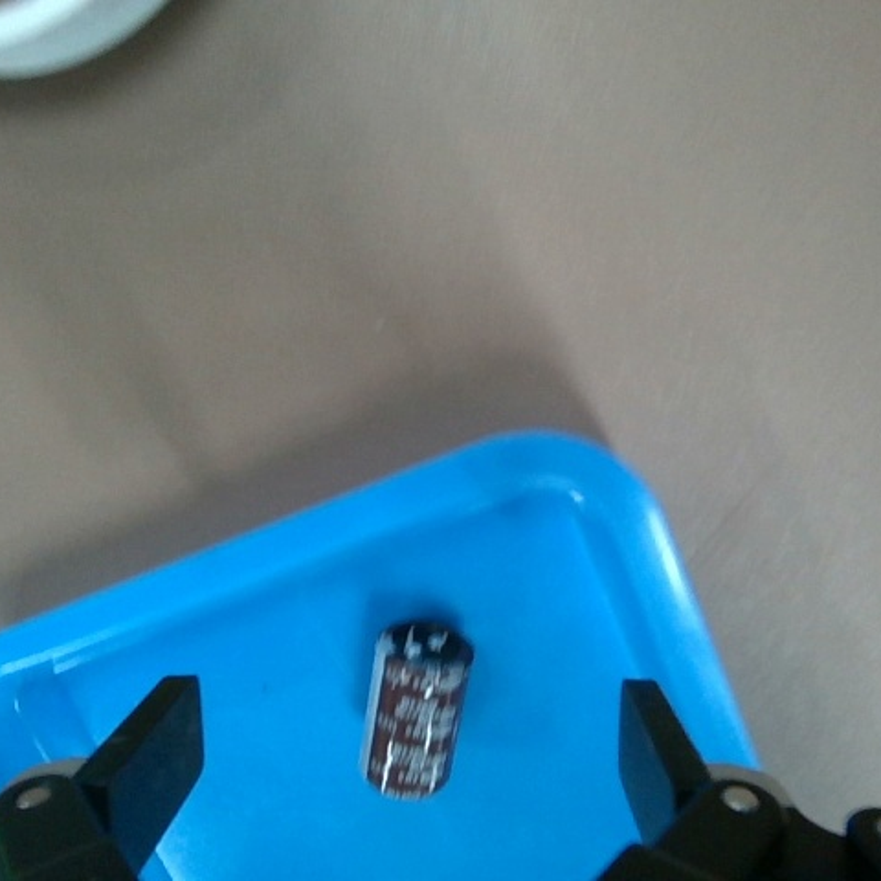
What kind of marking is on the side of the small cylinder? Pale printed lettering
To grasp the capacitor at column 419, row 711, what opening width is needed? Roughly is fine. 3 cm.
What's the camera's distance to the capacitor at column 419, row 711? Roughly is fine. 20 cm.
Longest side of the capacitor at column 419, row 711 — how long? Roughly is fine. 5 cm.
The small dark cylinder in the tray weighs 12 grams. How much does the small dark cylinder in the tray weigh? The small dark cylinder weighs 12 grams.
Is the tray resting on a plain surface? Yes, the tray is on a plain grey-brown surface.
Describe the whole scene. A small dark cylinder with pale print lies in a shiny blue tray on a grey-brown surface. Two black gripper fingers reach in from the bottom corners. Part of a round white object shows at the top left.
